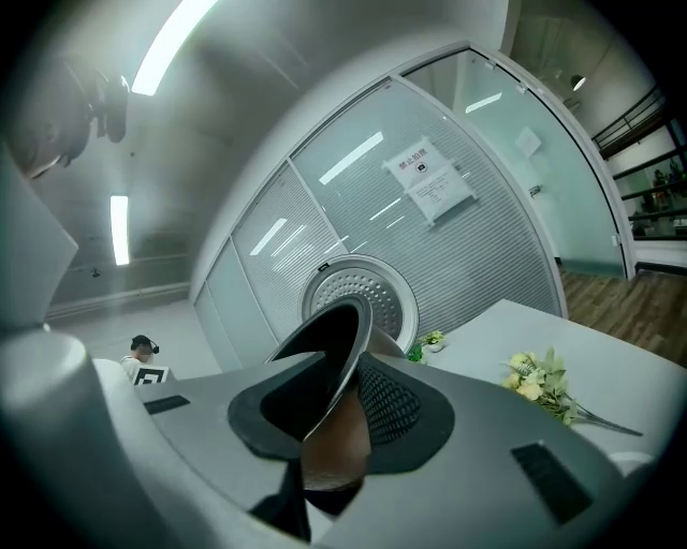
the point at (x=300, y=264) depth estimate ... 1.3 m.
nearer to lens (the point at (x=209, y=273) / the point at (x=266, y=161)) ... The point at (x=266, y=161).
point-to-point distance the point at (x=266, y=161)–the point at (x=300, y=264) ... 1.1 m.
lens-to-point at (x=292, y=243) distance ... 1.3 m.
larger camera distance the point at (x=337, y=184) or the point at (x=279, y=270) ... The point at (x=279, y=270).
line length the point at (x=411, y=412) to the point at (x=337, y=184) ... 1.2 m.
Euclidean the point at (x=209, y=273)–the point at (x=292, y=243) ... 1.7 m.
